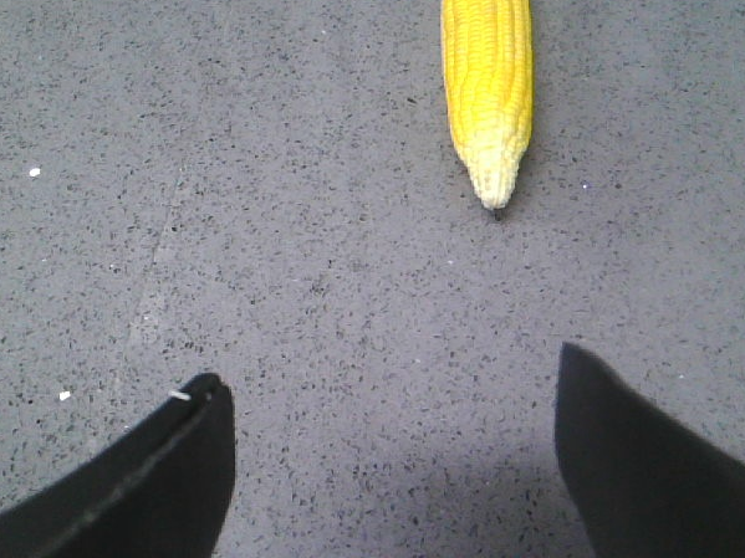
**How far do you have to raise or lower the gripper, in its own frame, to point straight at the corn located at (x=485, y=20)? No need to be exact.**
up: 0.07 metres

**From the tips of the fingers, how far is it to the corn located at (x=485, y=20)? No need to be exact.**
0.27 metres

